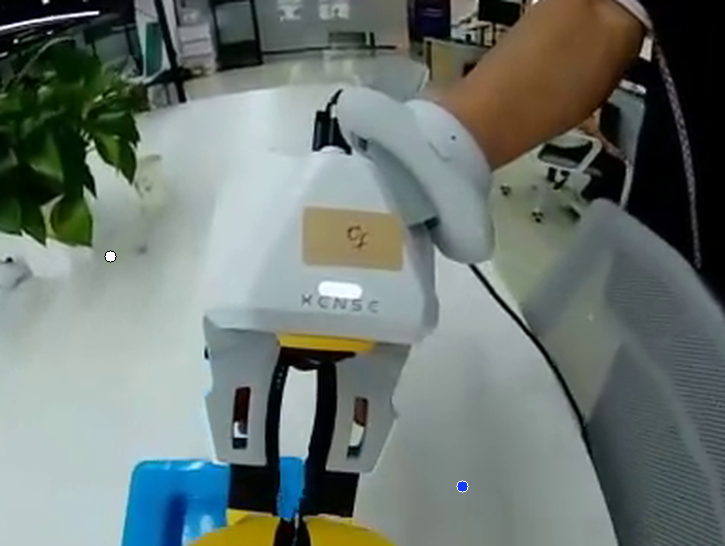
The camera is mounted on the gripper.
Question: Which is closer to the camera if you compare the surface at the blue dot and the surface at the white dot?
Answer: surface at the blue dot

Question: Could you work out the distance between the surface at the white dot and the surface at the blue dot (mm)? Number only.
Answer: 561

